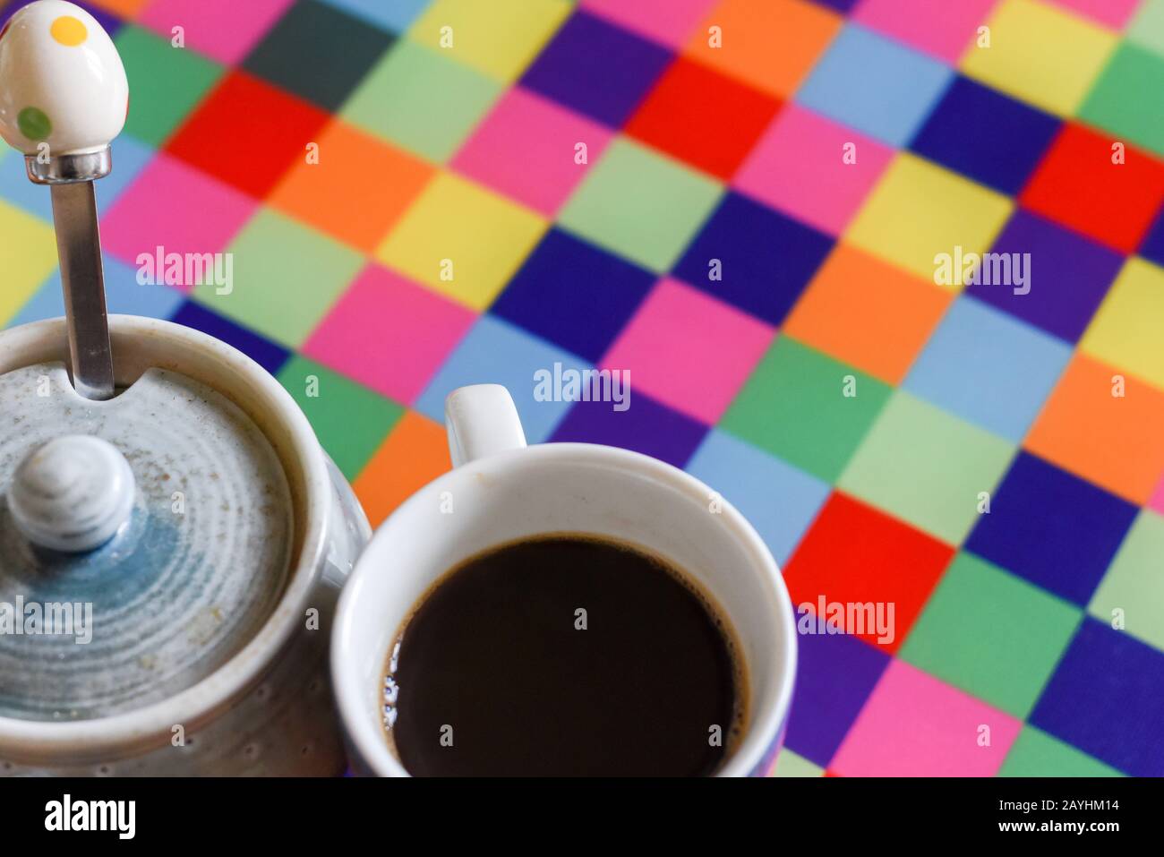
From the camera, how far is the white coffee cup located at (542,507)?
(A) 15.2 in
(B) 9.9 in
A
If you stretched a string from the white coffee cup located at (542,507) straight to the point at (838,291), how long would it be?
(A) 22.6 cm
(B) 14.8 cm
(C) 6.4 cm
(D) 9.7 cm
B
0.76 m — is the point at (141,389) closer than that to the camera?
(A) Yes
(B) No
A
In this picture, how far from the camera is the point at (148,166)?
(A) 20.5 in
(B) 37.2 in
A
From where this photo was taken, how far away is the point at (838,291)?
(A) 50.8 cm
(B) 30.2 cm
A
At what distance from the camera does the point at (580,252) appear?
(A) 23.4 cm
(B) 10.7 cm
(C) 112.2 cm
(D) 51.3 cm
D
